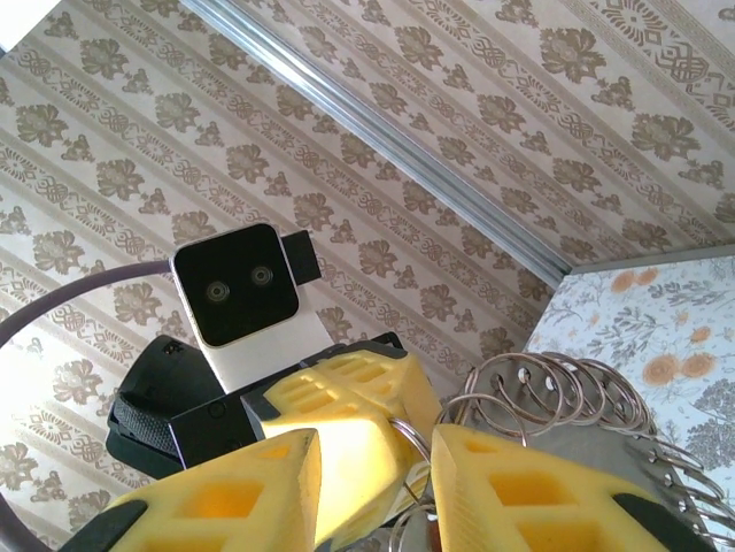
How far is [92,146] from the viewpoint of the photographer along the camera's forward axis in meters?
0.691

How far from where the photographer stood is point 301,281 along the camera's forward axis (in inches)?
7.64

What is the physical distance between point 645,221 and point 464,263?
0.986ft

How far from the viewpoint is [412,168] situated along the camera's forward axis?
2.614ft

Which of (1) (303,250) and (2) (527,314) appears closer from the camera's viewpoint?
(1) (303,250)

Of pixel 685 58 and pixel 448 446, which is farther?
pixel 685 58

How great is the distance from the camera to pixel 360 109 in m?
0.771

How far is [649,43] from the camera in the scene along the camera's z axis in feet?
1.310

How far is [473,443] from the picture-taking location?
0.265 ft

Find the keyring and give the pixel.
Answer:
[573,391]

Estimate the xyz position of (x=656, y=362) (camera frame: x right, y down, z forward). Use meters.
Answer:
(0.325, 0.099, 0.506)

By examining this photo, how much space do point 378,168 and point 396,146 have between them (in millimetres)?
49

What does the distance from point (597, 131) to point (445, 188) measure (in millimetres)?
309

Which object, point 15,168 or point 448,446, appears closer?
point 448,446

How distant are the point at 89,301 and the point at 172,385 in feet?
1.804

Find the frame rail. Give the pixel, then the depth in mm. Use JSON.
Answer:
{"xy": [379, 137], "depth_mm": 779}

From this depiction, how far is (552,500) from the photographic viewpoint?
0.069m

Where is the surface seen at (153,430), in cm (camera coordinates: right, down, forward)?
(-10.8, 7.7, 22.2)

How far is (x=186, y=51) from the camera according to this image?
736mm
